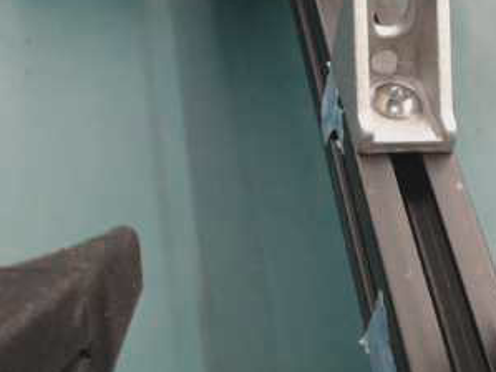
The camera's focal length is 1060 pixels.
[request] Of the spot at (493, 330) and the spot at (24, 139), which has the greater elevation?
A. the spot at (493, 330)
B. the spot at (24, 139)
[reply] A
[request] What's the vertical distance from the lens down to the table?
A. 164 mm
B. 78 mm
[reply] A
